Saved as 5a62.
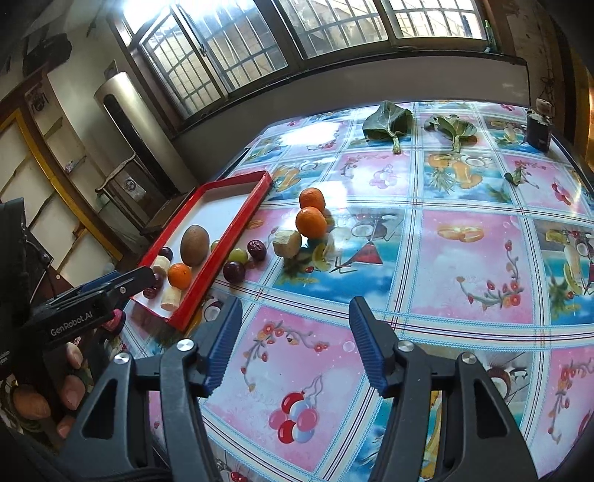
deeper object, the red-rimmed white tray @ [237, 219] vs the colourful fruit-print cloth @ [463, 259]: the red-rimmed white tray
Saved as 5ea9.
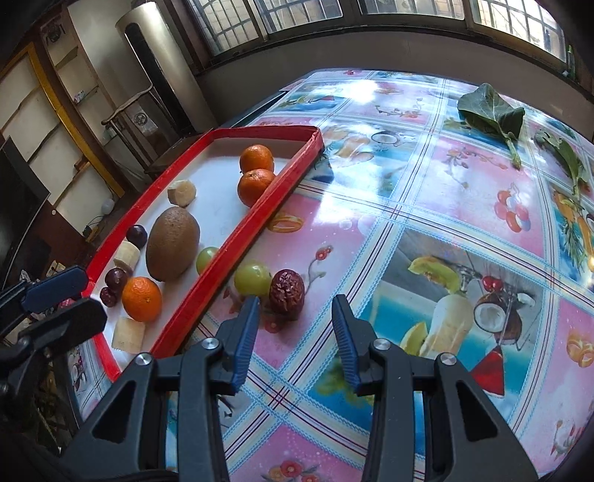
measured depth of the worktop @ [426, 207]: 148 mm
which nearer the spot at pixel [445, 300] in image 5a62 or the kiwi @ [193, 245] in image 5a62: the spot at pixel [445, 300] in image 5a62
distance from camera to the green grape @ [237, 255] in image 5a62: 271 mm
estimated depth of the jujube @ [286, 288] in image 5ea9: 128 mm
